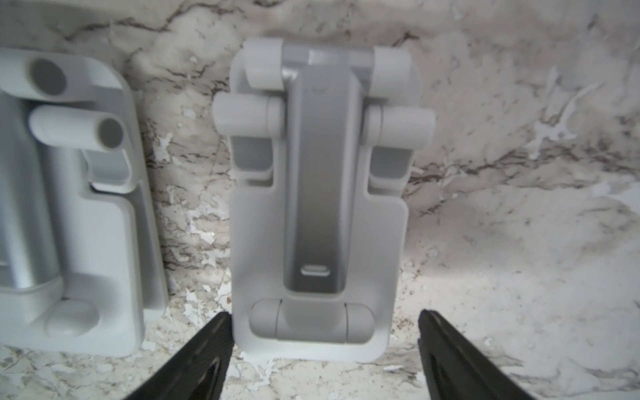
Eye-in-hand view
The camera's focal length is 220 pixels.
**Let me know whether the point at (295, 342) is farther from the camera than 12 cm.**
nope

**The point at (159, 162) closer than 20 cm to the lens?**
yep

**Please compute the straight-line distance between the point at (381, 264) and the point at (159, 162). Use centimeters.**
9.9

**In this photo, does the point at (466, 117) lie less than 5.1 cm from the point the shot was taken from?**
nope

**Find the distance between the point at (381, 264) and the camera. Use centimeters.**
8.1

